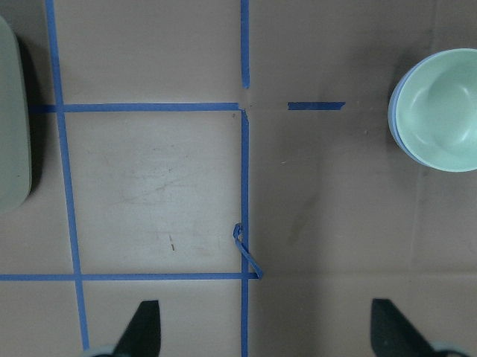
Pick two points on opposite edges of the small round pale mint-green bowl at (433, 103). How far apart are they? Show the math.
Physical size: about 12.7 cm
Edges: (432, 55), (432, 166)
Size in pixels = 166 - 55 = 111 px
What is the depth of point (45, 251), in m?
0.486
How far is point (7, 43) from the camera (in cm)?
40.4
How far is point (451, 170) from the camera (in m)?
0.402
